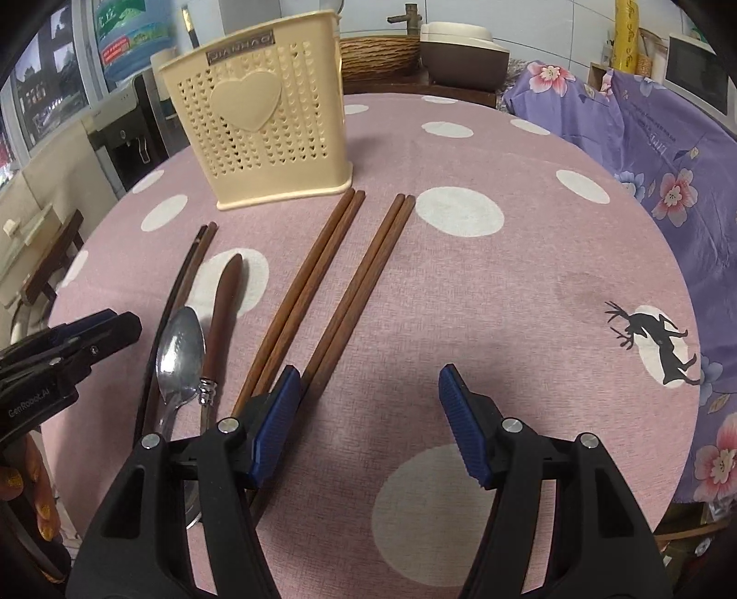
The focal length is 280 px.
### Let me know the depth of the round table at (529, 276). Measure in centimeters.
~16.1 cm

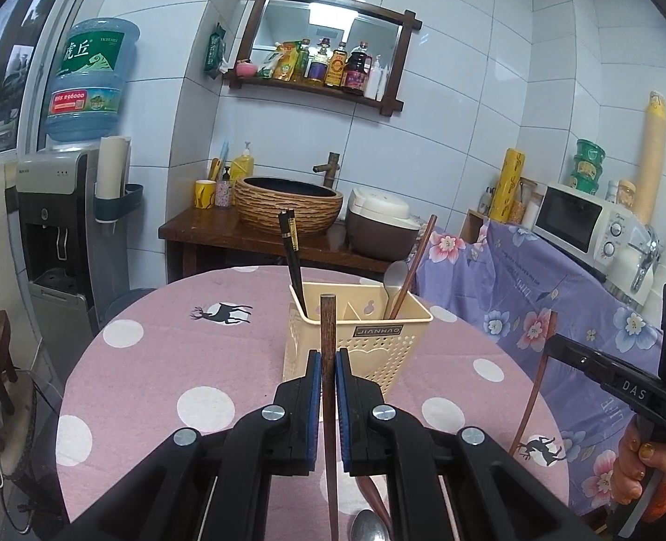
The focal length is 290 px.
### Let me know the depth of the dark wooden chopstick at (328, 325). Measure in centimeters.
~11.3 cm

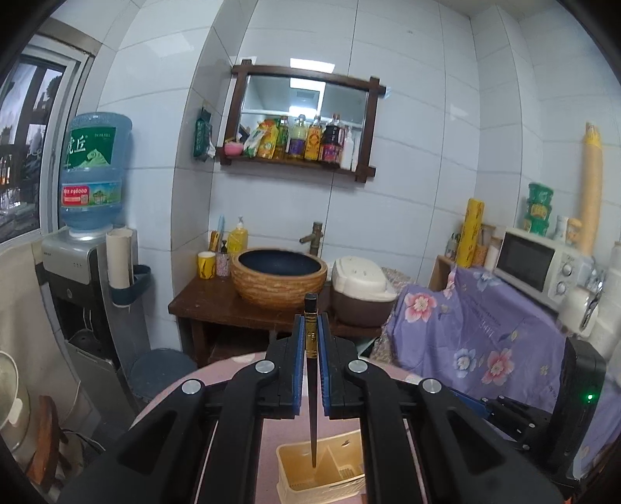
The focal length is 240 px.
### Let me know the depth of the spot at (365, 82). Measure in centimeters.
~92.0 cm

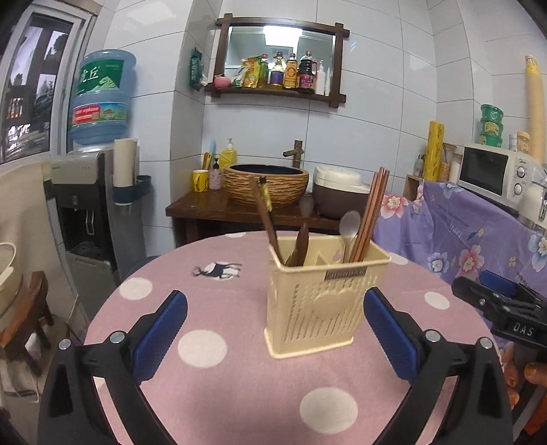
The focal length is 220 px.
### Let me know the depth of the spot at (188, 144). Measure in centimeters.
~98.7 cm

